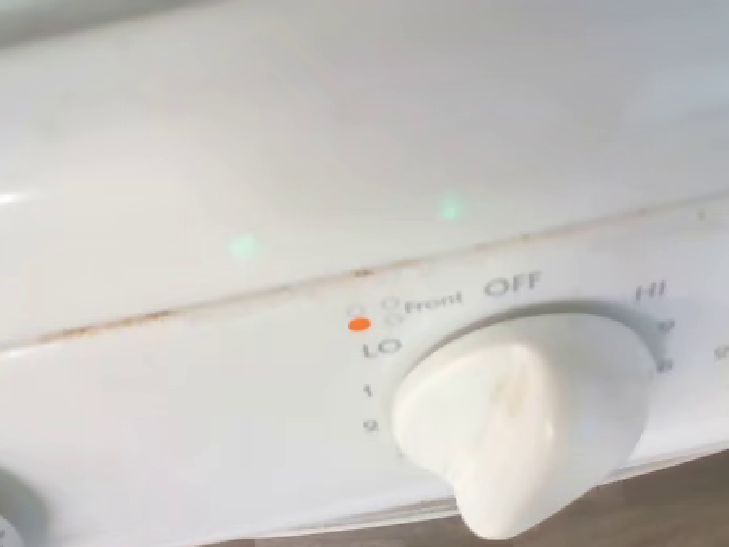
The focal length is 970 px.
Question: Not the length, the width: how wide is the knob in mm?
Answer: 48 mm

Question: depth of the knob
[mm]
Answer: 163 mm

